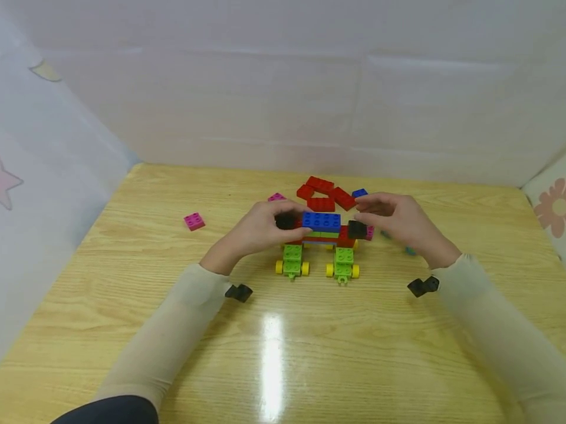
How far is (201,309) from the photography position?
1.333 ft

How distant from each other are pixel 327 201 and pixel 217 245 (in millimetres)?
287

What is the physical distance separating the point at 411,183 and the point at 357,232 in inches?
10.86

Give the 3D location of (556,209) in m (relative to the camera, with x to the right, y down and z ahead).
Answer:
(0.591, -0.006, 0.544)

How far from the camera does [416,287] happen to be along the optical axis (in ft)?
1.415

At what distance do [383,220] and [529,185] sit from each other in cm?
50.7

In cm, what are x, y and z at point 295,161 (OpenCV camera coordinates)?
(3.0, -13.3, 66.0)

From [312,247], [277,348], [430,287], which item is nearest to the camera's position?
[430,287]

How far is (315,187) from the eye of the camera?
65.9cm

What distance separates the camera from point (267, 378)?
43.7 centimetres

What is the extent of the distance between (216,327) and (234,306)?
0.151 feet

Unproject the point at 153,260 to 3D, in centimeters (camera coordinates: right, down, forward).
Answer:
(-24.8, 10.4, 57.6)

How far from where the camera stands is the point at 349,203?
24.95 inches

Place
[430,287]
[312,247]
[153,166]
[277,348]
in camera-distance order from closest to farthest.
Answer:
[430,287], [277,348], [312,247], [153,166]

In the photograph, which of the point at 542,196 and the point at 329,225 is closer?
the point at 329,225

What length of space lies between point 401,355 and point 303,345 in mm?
160

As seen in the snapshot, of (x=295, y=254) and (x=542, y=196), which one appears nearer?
(x=295, y=254)

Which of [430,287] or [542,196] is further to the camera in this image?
[542,196]

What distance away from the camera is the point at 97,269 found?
0.569m

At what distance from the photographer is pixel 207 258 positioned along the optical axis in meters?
0.431

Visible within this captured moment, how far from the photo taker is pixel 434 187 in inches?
25.57

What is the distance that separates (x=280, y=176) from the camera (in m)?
0.698

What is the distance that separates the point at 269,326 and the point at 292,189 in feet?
1.109
